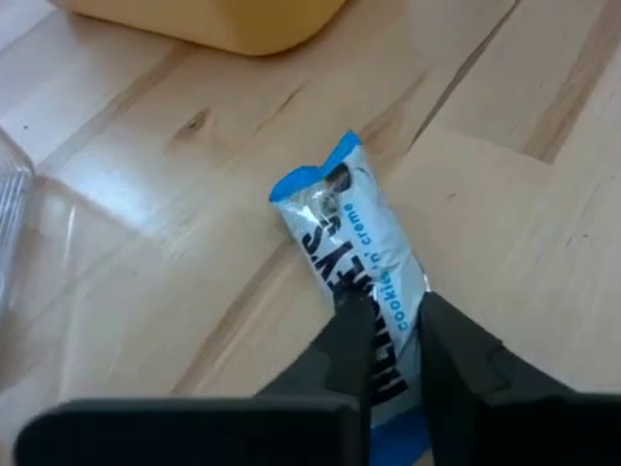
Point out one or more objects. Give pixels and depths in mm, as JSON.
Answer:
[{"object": "blue-and-white bar", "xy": [352, 240], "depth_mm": 104}]

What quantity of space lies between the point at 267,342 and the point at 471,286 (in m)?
0.059

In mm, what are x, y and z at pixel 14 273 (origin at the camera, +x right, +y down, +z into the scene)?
(-100, 14, 153)

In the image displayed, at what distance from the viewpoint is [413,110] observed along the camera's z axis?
0.149 m

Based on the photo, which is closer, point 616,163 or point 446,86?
point 616,163

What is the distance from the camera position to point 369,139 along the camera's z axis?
147 mm

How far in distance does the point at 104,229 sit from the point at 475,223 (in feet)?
0.411

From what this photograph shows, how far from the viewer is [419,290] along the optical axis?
10.0 cm

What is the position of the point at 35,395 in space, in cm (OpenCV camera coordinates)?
(-7.9, 4.7, 12.8)

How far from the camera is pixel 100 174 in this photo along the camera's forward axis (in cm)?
16.9

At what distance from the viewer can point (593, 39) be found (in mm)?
147

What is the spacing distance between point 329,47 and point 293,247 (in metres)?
0.095

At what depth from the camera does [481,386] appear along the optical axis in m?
0.059

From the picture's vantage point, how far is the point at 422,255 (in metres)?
0.120

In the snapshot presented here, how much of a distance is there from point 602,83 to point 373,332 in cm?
12.6

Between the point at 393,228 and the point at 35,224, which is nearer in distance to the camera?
the point at 393,228

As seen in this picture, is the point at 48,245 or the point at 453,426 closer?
the point at 453,426

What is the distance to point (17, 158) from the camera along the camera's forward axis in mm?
185
